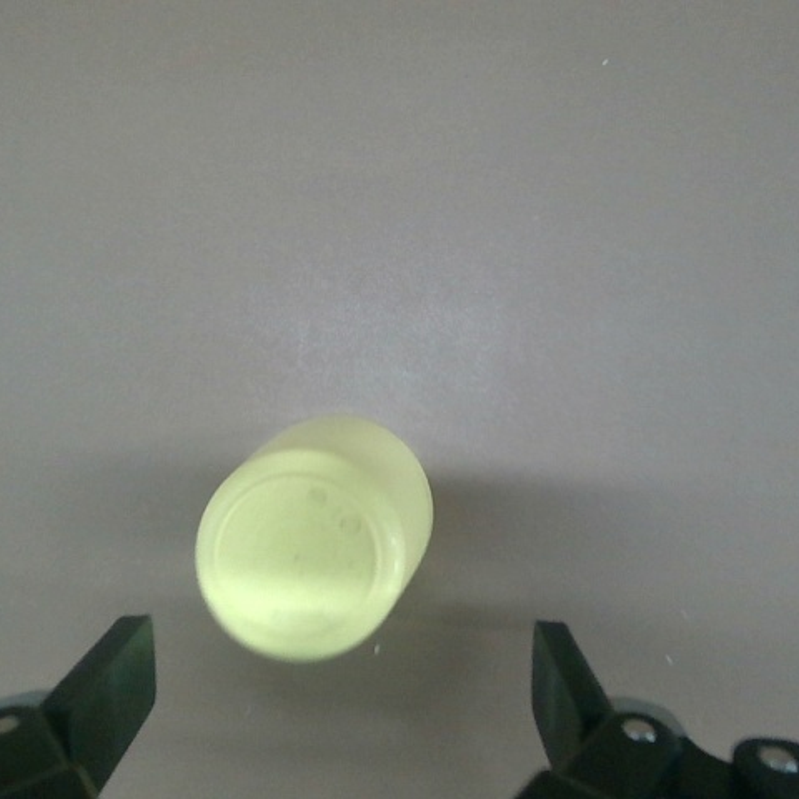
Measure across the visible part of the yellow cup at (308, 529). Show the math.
True size: about 5.5 cm
Endpoints: (243, 464), (389, 610)
Size in the image = sqrt((389 - 243)^2 + (610 - 464)^2) = 206 px
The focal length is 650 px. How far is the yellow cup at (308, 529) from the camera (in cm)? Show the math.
Distance from the camera = focal length * true size / size in the image = 650 * 5.5 / 206 = 17.4 cm
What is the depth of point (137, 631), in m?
0.14
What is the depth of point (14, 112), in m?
0.26
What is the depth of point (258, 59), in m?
0.26
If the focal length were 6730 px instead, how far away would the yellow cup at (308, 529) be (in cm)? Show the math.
Distance from the camera = focal length * true size / size in the image = 6730 * 5.5 / 206 = 179.7 cm
